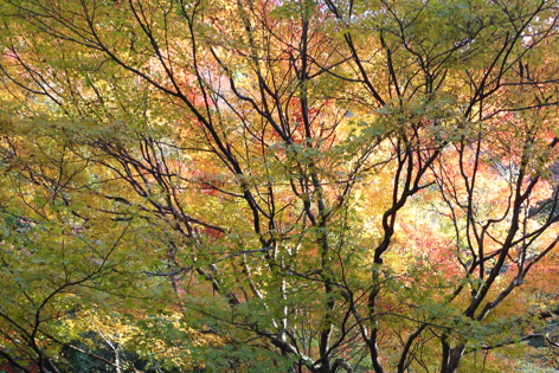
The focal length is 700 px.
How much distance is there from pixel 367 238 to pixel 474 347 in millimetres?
1478

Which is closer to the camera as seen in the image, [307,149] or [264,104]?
[307,149]

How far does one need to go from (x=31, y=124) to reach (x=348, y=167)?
2.84 metres

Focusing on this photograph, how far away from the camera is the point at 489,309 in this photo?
21.0 feet

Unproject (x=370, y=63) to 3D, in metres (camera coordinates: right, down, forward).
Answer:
(0.82, -1.08, 6.36)

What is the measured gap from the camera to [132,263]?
474cm

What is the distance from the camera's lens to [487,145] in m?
6.48

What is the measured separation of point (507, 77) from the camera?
5893mm

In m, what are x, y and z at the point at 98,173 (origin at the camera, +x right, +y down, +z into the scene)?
(-1.74, -0.10, 7.38)

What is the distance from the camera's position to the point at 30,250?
5.00 metres

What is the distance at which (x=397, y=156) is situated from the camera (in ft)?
20.4

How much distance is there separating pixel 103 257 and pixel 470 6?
3.10m

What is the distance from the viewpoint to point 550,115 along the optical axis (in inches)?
226

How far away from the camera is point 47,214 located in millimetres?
6719

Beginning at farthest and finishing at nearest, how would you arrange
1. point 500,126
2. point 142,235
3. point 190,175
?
point 190,175 → point 500,126 → point 142,235

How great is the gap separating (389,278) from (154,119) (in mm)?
2744

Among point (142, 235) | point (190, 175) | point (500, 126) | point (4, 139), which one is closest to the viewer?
point (142, 235)

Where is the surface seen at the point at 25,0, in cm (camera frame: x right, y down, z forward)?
(-186, -137, 589)

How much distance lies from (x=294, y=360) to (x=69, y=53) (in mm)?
3117

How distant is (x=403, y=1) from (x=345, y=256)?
76.3 inches

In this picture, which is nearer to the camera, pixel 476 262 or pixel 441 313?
pixel 441 313

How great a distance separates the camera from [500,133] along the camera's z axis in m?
5.91

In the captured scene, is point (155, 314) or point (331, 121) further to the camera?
point (331, 121)
